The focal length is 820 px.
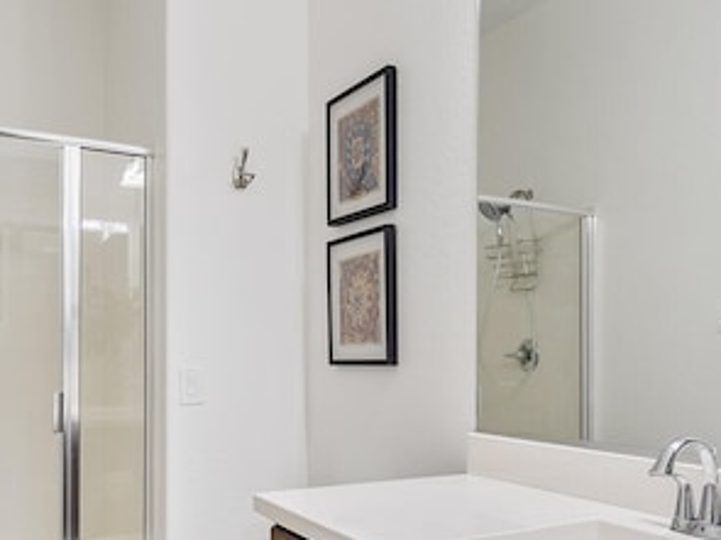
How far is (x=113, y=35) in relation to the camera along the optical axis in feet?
11.5

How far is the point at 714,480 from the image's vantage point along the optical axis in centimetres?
121

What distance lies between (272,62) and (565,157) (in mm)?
1368

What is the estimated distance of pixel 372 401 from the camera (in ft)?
7.76

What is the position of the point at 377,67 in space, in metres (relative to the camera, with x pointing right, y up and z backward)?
(0.06, 0.58, -2.42)

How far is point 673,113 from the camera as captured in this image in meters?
1.50

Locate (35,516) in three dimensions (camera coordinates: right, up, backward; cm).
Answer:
(-109, -84, -277)

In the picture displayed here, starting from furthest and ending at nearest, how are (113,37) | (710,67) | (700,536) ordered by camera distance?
(113,37), (710,67), (700,536)

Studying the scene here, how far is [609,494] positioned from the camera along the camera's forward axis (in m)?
1.48

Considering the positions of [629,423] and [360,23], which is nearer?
[629,423]

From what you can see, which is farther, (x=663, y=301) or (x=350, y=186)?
(x=350, y=186)

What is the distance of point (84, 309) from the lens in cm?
277

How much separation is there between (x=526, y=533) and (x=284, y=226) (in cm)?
169

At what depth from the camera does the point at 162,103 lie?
106 inches

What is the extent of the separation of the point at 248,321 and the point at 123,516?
30.8 inches

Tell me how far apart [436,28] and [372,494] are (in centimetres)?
121

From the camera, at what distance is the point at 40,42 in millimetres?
3572

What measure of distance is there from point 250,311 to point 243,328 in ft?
0.20

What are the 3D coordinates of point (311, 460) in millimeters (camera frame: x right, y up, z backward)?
(-160, -643, -2708)

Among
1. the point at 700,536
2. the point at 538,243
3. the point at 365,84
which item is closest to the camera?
the point at 700,536

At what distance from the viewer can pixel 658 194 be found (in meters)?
1.51

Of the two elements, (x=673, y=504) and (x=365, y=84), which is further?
(x=365, y=84)

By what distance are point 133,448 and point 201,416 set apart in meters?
0.31
